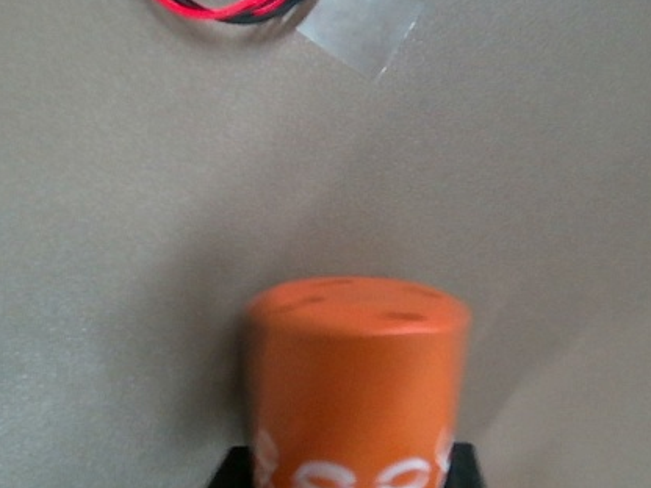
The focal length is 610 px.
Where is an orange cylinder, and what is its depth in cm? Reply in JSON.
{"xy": [356, 358], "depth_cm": 11.7}
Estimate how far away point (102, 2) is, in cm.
13.2
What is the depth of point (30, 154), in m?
0.134
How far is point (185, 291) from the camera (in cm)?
14.8
